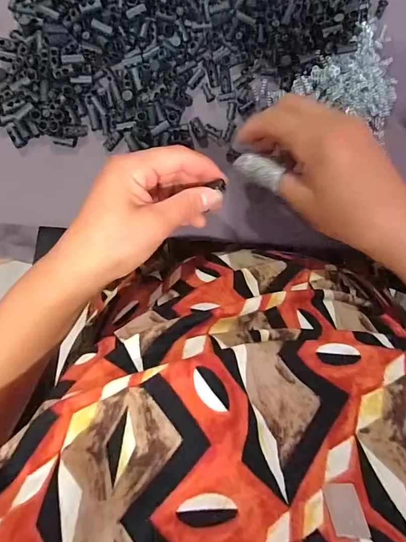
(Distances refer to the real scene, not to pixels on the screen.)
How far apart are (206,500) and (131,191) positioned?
0.17 meters

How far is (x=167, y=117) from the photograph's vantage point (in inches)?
11.97

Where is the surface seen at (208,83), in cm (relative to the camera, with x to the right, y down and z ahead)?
(0.5, -17.2, 30.7)

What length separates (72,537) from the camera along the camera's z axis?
0.523 ft

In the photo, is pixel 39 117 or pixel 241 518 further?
pixel 39 117

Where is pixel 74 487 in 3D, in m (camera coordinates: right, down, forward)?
(-0.054, 0.088, 0.173)

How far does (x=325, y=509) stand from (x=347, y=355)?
76 millimetres

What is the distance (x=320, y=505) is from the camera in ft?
0.62

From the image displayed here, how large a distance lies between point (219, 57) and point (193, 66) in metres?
0.02

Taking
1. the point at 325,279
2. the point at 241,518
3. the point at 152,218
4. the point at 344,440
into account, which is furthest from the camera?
the point at 325,279

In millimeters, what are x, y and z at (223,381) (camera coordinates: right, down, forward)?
(11, 54, 202)

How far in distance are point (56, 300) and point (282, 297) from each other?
15.1cm

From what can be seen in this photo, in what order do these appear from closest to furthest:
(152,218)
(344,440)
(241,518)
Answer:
(241,518)
(344,440)
(152,218)

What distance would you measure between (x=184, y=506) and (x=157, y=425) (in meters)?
0.03

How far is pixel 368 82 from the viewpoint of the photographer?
0.30 meters

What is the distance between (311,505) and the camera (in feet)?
0.62

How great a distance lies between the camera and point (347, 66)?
29.5 centimetres

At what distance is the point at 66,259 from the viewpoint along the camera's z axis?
0.788ft

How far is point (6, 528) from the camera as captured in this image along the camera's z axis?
0.567 feet

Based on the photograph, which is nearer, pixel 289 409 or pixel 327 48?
pixel 289 409

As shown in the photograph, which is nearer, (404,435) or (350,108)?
(404,435)

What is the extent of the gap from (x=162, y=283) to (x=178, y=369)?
11.5 centimetres

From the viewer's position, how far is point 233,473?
0.634ft
